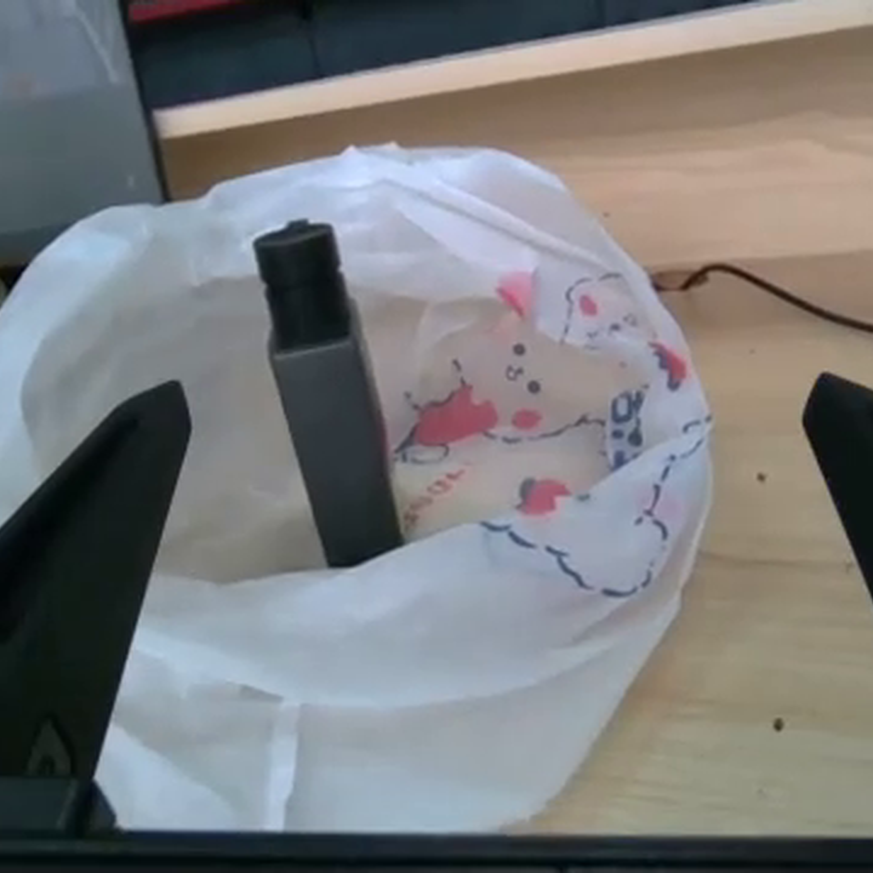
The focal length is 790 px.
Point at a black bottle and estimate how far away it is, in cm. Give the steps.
Pixel: (321, 372)
Opposite edges: (283, 403), (372, 382)
Size in pixels = √((372 - 283)² + (403 - 382)²) = 91 px
Real size ≈ 3.4 cm
Distance from the camera = focal length × real size / size in pixels = 790 × 3.4 / 91 = 29.5 cm
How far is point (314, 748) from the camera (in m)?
0.215
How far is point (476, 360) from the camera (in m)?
0.441
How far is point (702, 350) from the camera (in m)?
0.475
